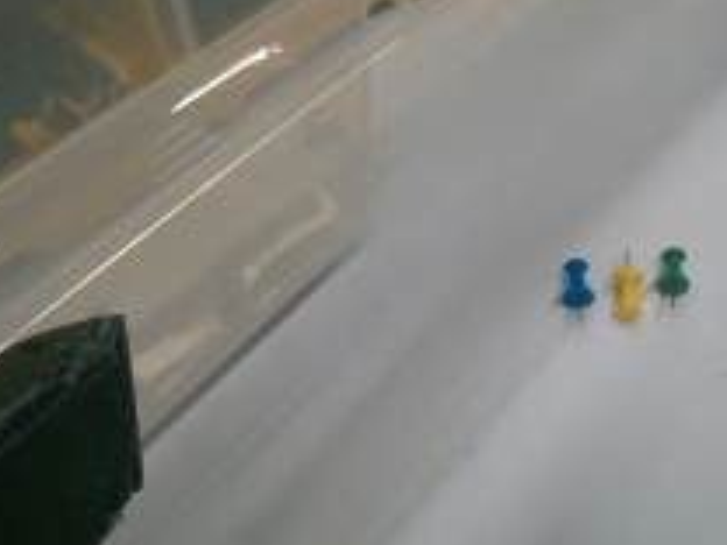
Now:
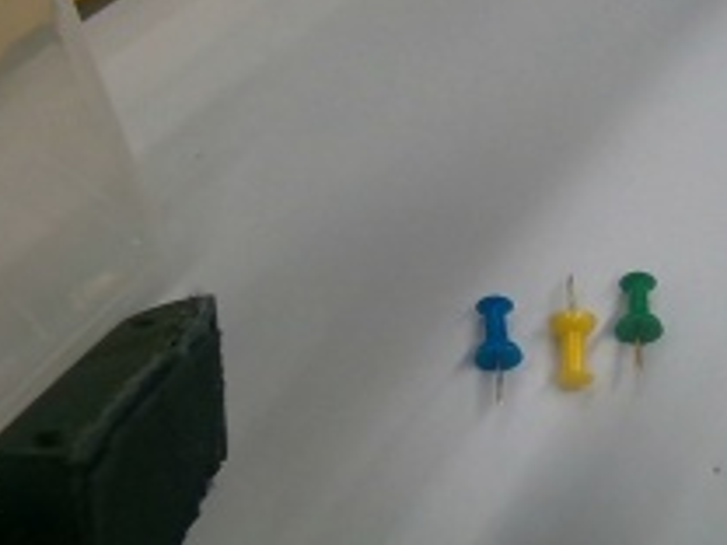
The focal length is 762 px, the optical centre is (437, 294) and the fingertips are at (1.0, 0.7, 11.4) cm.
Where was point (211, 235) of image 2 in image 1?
[390, 211]
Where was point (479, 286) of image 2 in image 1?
[566, 252]
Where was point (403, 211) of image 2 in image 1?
[514, 201]
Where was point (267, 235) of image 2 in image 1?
[425, 213]
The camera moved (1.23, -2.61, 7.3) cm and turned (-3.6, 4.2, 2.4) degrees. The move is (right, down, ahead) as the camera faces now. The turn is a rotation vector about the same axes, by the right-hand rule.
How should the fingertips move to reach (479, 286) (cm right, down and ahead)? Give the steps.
In image 1: (566, 252)
Lens distortion: small
Without the rotation = (566, 252) rotated by (3.6, -4.2, -2.4) degrees = (507, 200)
Parallax in y = 200 - 286 = -86 px
Pixels from centre = 200 - 294 = -94 px
Depth = (focal length * move down - pixels from centre * move ahead) / parallax = (762 * (-2.61) - (-94) * 7.3) / (-86) = (-1988.82 - (-686.2)) / (-86) = -1302.62 / (-86) = 15.1 cm
Right of the camera = (x - centre x) * depth / focal length = (479 - 437) * 15.1 / 762 = 0.8 cm
Down from the camera = (y - centre y) * depth / focal length = (286 - 294) * 15.1 / 762 = -0.2 cm
From the fingertips = (right, down, depth) - fingertips = (0.8, -0.2, 15.1) - (1.0, 0.7, 11.4) = (-0.2, -0.9, 3.7) cm
Is that point where the fingertips would close? no
